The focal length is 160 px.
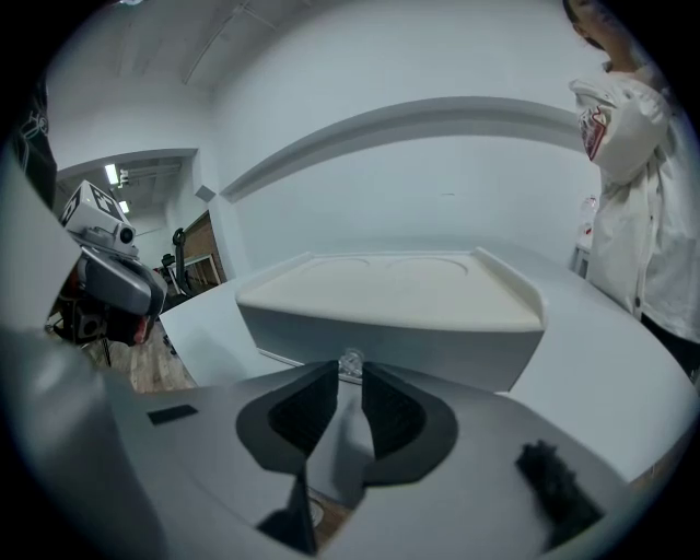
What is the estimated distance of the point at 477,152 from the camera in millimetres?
641

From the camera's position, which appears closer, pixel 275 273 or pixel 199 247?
pixel 275 273

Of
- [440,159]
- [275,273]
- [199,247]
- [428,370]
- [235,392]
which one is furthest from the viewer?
[199,247]

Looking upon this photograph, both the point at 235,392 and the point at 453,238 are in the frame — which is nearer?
the point at 235,392

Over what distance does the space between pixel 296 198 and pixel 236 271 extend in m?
1.290

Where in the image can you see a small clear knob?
(350,362)

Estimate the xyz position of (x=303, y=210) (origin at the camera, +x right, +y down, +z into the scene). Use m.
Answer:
(-0.381, -0.547, 1.246)

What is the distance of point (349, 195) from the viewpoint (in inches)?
41.12

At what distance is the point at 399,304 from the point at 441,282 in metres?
0.047

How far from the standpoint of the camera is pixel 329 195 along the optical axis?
1.103 metres

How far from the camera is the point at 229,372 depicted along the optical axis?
13.6cm

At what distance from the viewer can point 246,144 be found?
1091 millimetres

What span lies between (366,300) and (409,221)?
970 millimetres

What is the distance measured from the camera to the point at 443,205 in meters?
0.833

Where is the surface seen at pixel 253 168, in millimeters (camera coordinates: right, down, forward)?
(-854, -960, 1165)

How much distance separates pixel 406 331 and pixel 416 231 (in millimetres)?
980

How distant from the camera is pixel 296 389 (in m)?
0.066

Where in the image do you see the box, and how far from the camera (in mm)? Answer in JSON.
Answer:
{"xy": [394, 295], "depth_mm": 119}

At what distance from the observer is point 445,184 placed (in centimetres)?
78.6
